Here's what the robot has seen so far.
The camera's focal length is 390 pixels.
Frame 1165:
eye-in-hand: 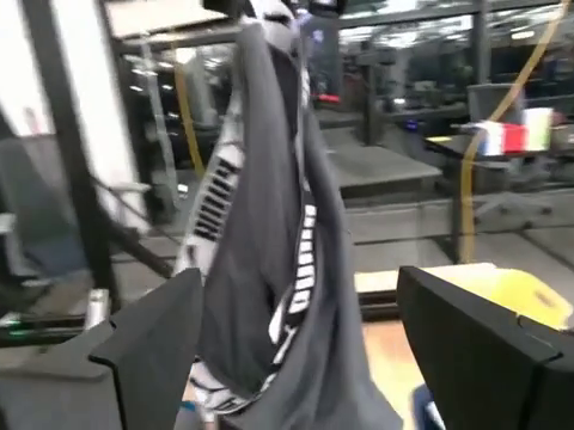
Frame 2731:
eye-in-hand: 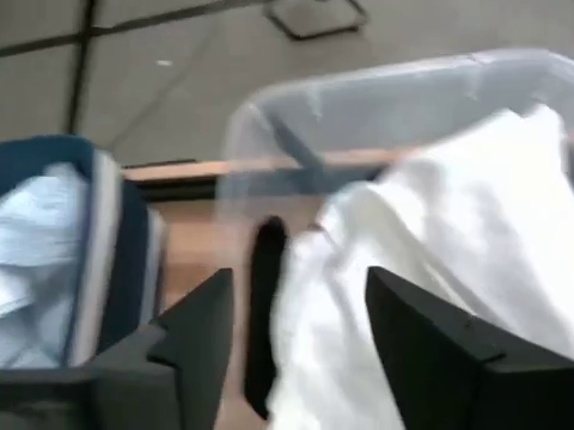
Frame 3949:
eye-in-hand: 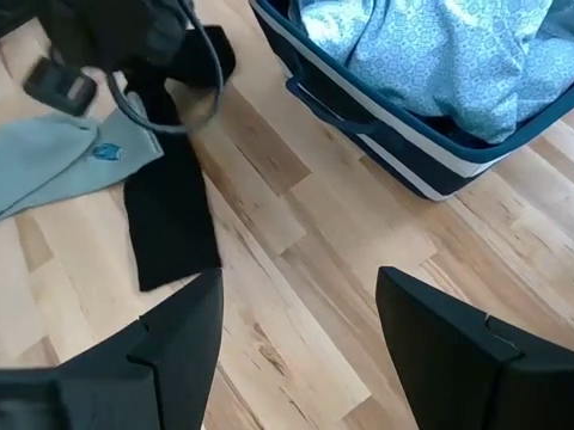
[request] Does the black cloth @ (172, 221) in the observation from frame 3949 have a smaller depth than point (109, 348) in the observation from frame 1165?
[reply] nope
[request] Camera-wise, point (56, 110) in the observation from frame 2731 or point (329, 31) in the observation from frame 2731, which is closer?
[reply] point (329, 31) in the observation from frame 2731
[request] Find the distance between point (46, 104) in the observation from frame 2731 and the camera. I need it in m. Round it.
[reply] ~1.8 meters
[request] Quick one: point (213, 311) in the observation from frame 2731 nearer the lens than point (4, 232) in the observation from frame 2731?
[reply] yep
